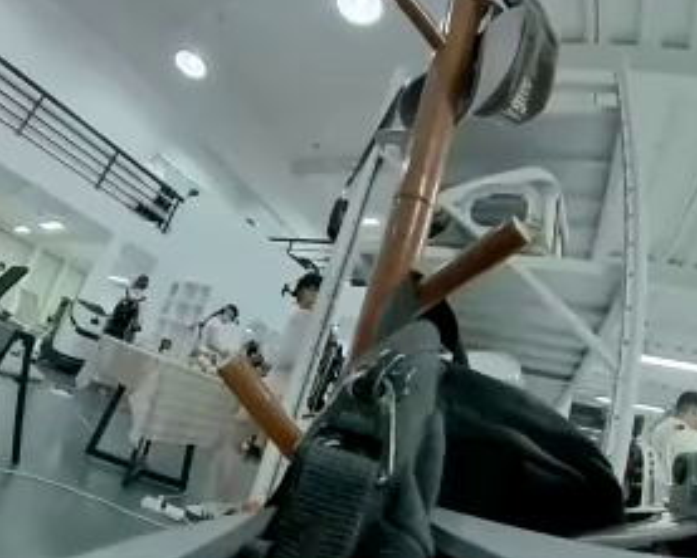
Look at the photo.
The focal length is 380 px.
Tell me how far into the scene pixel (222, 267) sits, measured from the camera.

approximately 547 cm

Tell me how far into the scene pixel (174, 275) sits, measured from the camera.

approximately 536 cm

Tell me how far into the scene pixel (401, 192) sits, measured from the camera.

approximately 28 cm

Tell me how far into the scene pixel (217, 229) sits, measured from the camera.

approximately 584 cm

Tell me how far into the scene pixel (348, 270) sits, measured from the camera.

approximately 83 cm

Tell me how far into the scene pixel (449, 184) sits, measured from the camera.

approximately 125 cm

